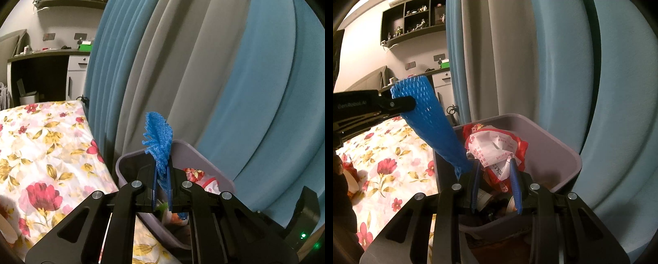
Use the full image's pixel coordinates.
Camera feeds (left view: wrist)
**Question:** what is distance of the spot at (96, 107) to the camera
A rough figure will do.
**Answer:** That's 758 mm.

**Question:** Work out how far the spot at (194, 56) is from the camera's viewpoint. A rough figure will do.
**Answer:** It's about 265 mm away.

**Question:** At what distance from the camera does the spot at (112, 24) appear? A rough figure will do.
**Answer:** That's 521 mm.

